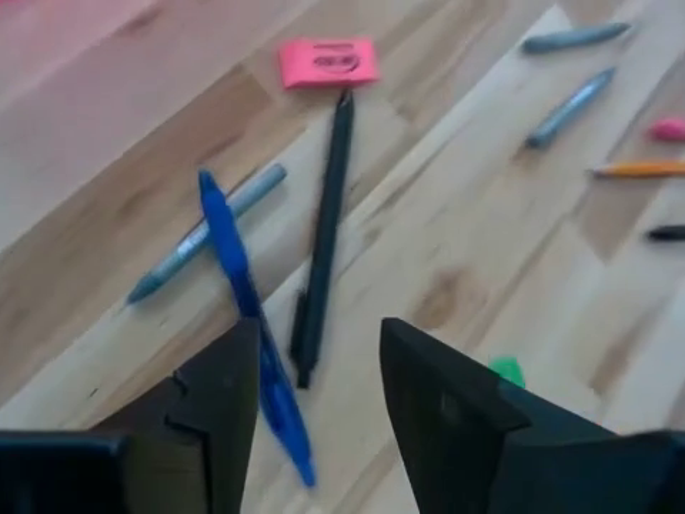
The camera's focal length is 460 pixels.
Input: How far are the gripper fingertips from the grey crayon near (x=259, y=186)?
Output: 11.7 centimetres
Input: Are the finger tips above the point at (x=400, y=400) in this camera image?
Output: yes
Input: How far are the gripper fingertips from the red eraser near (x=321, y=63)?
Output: 16.4 centimetres
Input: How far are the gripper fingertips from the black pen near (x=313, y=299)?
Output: 10.0 centimetres
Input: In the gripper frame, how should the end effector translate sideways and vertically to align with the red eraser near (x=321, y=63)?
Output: 0.7 centimetres right, 6.9 centimetres up
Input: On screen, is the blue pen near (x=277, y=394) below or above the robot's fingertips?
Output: below
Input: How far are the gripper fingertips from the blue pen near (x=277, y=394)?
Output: 10.2 centimetres
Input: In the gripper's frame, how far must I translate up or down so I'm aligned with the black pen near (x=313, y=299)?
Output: 3.2 centimetres down
